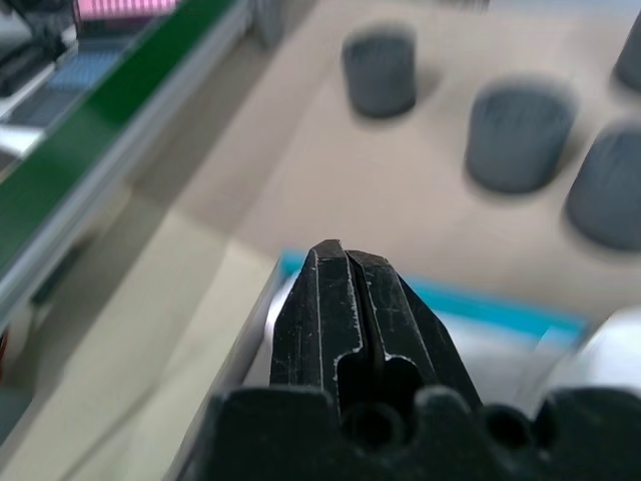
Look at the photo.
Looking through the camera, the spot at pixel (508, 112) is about 256 millimetres away.
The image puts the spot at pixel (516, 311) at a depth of 171 millimetres.
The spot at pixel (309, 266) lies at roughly 84 millimetres from the camera.
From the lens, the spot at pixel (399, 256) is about 280 millimetres away.
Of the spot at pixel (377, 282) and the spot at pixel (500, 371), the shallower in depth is the spot at pixel (377, 282).
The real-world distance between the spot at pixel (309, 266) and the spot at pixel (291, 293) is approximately 7 millimetres.
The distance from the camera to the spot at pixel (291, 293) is 82 millimetres.
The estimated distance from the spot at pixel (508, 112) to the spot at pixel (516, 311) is 147 millimetres.
